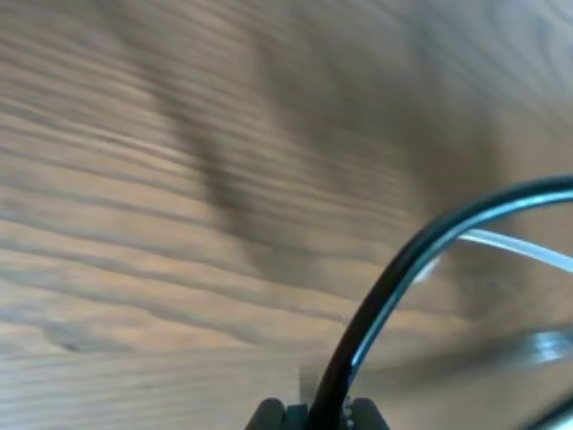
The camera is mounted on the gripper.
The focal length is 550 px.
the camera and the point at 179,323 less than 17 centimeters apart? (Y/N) N
